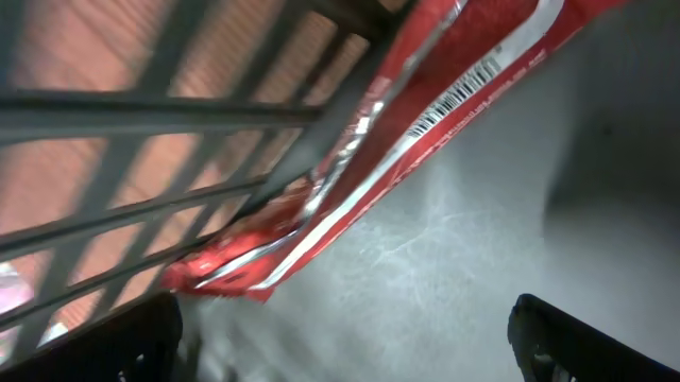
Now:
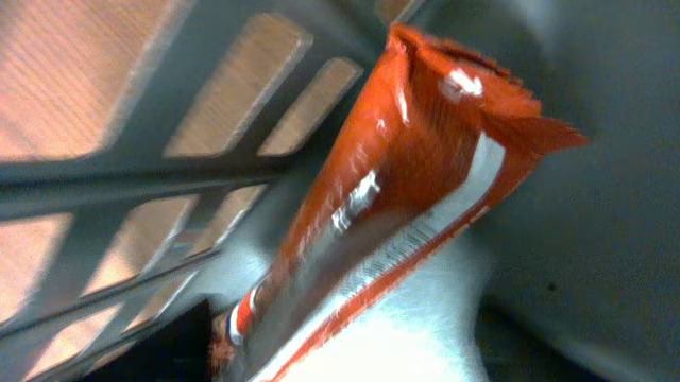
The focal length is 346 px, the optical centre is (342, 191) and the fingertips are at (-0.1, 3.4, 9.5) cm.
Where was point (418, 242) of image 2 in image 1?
[485, 78]
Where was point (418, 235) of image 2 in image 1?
[485, 71]
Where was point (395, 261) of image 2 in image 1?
[464, 98]
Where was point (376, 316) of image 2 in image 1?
[441, 163]
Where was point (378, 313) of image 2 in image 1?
[439, 161]
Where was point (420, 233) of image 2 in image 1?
[487, 70]
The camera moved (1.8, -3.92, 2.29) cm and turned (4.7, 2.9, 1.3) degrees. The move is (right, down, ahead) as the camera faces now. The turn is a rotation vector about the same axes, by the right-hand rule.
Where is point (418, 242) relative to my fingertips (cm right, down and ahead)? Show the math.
Match in image 1: (485, 78)
Lens distortion: small
With the camera's turn undone = (485, 78) rotated by (-4.7, -2.9, -1.3) degrees = (460, 108)
Parallax in y = 108 - 242 = -134 px
Pixels from centre = 108 - 191 = -83 px
Depth = (focal length · move down - pixels from centre · move ahead) / parallax = (346 · (-3.92) - (-83) · 2.29) / (-134) = (-1356.32 - (-190.07)) / (-134) = -1166.25 / (-134) = 8.7 cm
Right of the camera = (x - centre x) · depth / focal length = (418 - 342) · 8.7 / 346 = 1.9 cm
Down from the camera = (y - centre y) · depth / focal length = (242 - 191) · 8.7 / 346 = 1.3 cm
Offset = (right, down, depth) - fingertips = (1.9, 1.3, 8.7) - (-0.1, 3.4, 9.5) = (2.0, -2.1, -0.8) cm
Would the fingertips close on that exact spot? no
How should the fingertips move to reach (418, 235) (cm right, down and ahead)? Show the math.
Match in image 1: (485, 71)
Lens distortion: small
With the camera's turn undone = (485, 71) rotated by (-4.7, -2.9, -1.3) degrees = (459, 101)
Parallax in y = 101 - 235 = -134 px
Pixels from centre = 101 - 191 = -90 px
Depth = (focal length · move down - pixels from centre · move ahead) / parallax = (346 · (-3.92) - (-90) · 2.29) / (-134) = (-1356.32 - (-206.1)) / (-134) = -1150.22 / (-134) = 8.6 cm
Right of the camera = (x - centre x) · depth / focal length = (418 - 342) · 8.6 / 346 = 1.9 cm
Down from the camera = (y - centre y) · depth / focal length = (235 - 191) · 8.6 / 346 = 1.1 cm
Offset = (right, down, depth) - fingertips = (1.9, 1.1, 8.6) - (-0.1, 3.4, 9.5) = (2.0, -2.3, -0.9) cm
Would the fingertips close on that exact spot? no
